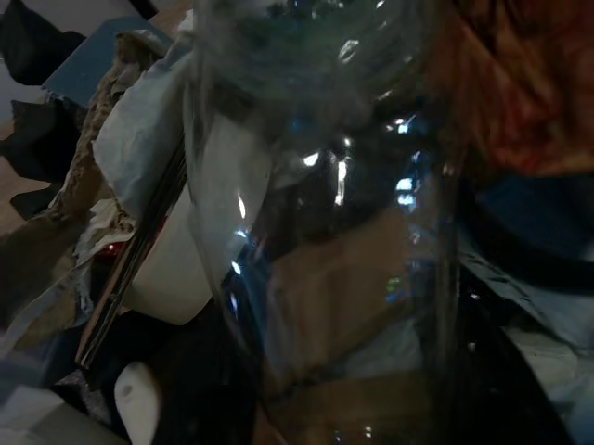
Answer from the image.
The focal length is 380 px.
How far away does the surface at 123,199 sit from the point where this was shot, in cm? approx. 9.2 cm
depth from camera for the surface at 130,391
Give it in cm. approx. 12.0 cm
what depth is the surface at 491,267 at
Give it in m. approx. 0.093 m
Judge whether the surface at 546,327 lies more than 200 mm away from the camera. no
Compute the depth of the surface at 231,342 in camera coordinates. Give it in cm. approx. 7.3 cm
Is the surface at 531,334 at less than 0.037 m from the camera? no
